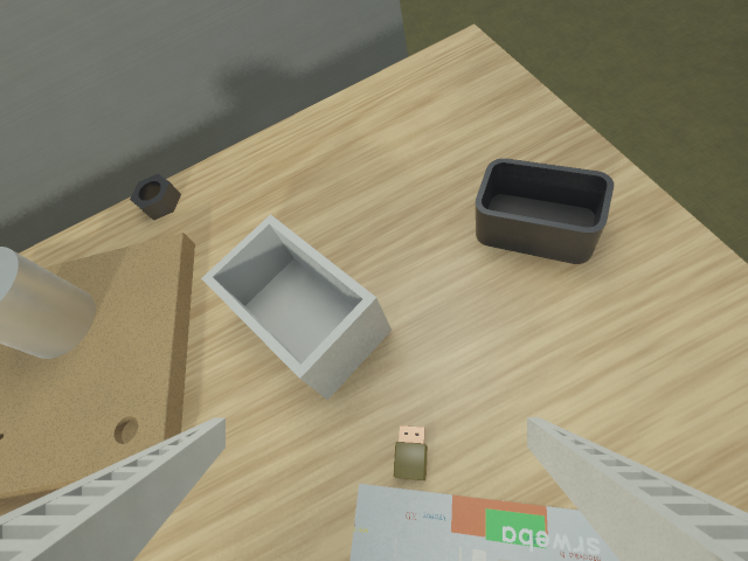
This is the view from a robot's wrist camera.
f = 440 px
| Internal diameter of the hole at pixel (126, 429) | 1.6 centimeters |
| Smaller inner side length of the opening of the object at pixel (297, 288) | 4.8 centimeters |
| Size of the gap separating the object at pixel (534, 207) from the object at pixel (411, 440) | 12.6 centimeters |
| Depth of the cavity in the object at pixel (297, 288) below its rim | 4.4 centimeters |
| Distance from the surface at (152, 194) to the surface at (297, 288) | 17.8 centimeters |
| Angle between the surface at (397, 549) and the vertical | 90° |
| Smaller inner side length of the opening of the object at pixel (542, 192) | 3.8 centimeters |
